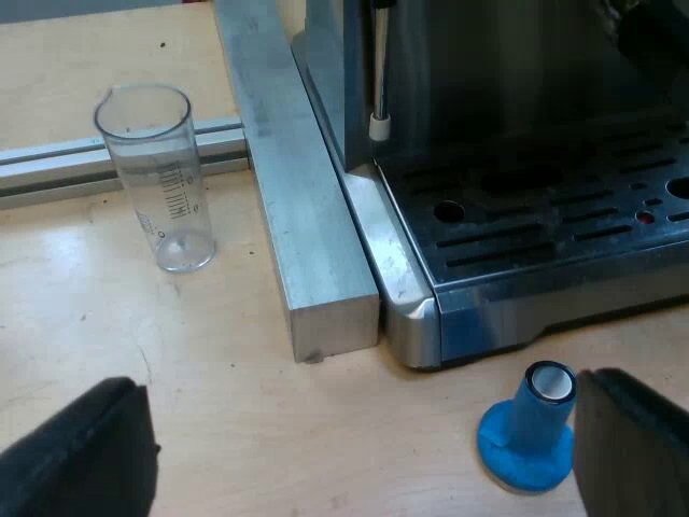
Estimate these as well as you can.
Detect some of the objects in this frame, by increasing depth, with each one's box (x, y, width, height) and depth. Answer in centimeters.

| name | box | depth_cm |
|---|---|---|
| blue tamper | [477, 361, 99, 131] | 32.0 |
| rectangular metal bar | [214, 0, 165, 361] | 36.0 |
| clear plastic measuring cup | [95, 84, 120, 189] | 39.2 |
| silver espresso machine | [293, 0, 396, 368] | 41.5 |
| rectangular metal bar | [0, 129, 247, 62] | 46.0 |
| rectangular metal bar | [0, 116, 242, 50] | 47.5 |
| rectangular metal bar | [0, 157, 249, 53] | 48.1 |

